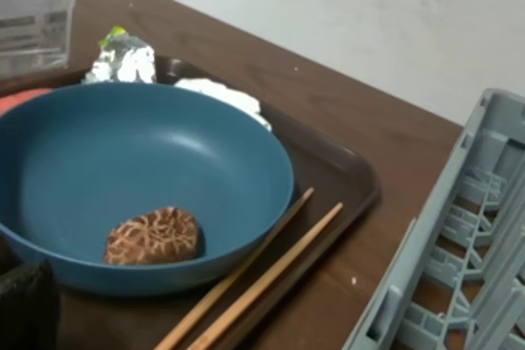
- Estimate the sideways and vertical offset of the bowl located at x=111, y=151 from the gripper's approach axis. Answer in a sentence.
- To line the gripper up with the bowl located at x=111, y=151 in its own frame, it should move 6.3 inches left and 4.3 inches down.
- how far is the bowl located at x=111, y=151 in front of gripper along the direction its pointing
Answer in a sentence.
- Along the tool axis, the bowl located at x=111, y=151 sits beyond the tool tip by 10.5 inches.
